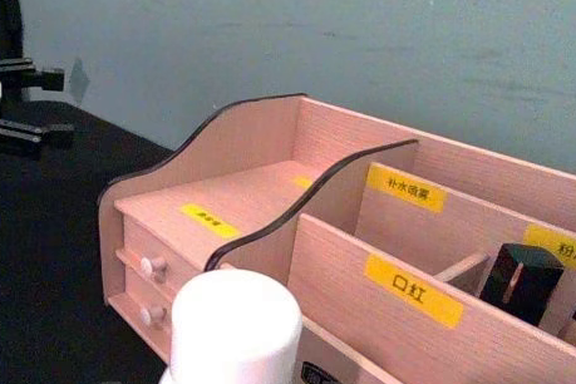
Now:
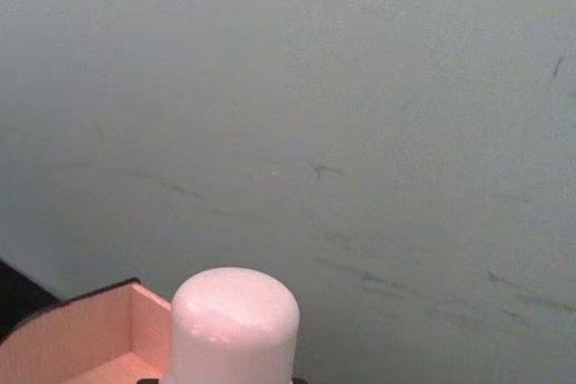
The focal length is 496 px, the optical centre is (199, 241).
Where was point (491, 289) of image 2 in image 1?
out of view
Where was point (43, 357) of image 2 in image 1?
[236, 142]
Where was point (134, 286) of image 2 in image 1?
[304, 98]
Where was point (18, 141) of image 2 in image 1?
[162, 11]
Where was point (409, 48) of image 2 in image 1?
out of view
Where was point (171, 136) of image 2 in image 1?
out of view
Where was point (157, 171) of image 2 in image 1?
[310, 19]
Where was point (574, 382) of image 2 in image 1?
out of view
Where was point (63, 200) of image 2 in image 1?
[205, 62]
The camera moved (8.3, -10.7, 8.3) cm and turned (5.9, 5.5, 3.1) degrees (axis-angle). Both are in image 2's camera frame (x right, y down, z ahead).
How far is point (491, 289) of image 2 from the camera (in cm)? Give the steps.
Same point in image 1: out of view, so can't triangulate
Depth by eye: about 25.4 cm
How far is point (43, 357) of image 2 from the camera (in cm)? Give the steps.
Same point in image 1: (236, 142)
Lens distortion: small
Without the rotation = (236, 142) rotated by (-5.9, -5.5, -3.1) degrees = (184, 194)
Disparity in y = 194 - 357 = -163 px
Pixels from centre = 194 - 241 = -47 px
Depth = (focal length * move down - pixels from centre * move ahead) / disparity = (496 * (-10.7) - (-47) * 8.3) / (-163) = (-5307.2 - (-390.1)) / (-163) = -4917.1 / (-163) = 30.2 cm
